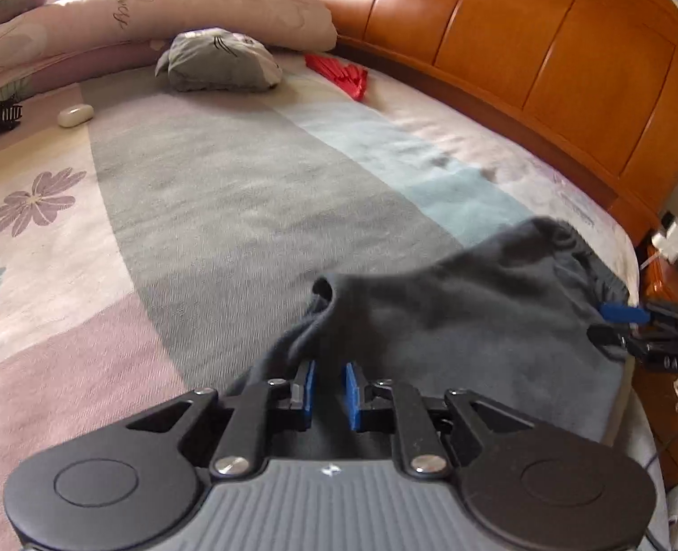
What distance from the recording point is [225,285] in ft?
0.628

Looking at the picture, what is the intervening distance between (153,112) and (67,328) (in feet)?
1.077

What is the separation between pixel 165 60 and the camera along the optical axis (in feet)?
1.258

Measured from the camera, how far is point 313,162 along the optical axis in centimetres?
32.0

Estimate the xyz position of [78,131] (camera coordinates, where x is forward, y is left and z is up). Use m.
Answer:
(0.290, 0.320, 0.183)

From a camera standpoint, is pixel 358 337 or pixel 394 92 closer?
pixel 358 337

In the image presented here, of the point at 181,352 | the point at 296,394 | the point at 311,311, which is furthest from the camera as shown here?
the point at 311,311

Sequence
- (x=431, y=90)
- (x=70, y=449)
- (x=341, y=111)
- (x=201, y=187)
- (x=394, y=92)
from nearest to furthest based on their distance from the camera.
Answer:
(x=70, y=449)
(x=201, y=187)
(x=341, y=111)
(x=394, y=92)
(x=431, y=90)

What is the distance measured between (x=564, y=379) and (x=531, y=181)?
1.223 ft

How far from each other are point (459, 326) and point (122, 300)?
0.686 ft

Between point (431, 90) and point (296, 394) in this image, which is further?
point (431, 90)

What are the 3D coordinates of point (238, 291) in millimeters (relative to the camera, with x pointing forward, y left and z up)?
(190, 59, -9)

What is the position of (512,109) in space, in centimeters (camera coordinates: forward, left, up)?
(59.8, -38.2, 36.6)

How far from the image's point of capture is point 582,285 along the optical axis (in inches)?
10.47

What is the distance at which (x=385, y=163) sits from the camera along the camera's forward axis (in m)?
0.359

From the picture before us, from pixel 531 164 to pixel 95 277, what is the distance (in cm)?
66.6

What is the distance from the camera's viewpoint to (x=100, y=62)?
1.428ft

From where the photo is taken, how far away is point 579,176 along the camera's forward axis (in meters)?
0.545

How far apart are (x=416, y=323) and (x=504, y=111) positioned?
0.657 m

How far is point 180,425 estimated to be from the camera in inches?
2.62

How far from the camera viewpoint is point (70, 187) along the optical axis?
0.224 m

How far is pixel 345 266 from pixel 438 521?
0.622ft
